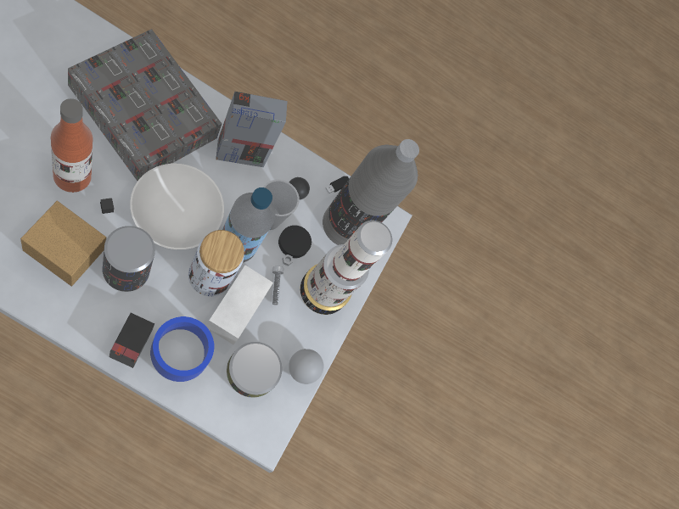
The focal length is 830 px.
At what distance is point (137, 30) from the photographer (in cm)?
241.8

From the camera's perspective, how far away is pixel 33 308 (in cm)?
127.7

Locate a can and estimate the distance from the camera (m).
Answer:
(127,258), 1.232 m

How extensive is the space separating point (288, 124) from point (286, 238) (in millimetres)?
1105

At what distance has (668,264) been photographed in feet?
8.863

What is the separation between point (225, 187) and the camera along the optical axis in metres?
1.434

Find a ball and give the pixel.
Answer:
(305, 366)

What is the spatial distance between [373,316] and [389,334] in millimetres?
68

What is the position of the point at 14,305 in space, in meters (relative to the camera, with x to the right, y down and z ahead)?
(-0.497, 0.079, 1.271)

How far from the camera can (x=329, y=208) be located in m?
1.430

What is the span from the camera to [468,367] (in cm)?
237.6

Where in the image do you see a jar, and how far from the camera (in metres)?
(216, 263), 1.241 metres

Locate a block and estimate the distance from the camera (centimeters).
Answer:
[238,304], 132.6 centimeters

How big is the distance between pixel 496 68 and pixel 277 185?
159.8cm

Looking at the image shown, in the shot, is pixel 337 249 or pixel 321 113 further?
pixel 321 113

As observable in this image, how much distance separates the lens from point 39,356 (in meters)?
2.051

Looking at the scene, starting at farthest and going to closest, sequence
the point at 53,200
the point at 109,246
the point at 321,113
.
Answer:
1. the point at 321,113
2. the point at 53,200
3. the point at 109,246

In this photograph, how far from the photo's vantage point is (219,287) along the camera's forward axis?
4.305ft

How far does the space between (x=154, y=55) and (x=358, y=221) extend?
45.1 centimetres

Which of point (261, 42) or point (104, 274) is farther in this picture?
point (261, 42)

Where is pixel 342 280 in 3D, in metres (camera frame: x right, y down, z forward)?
(0.005, 0.040, 1.282)
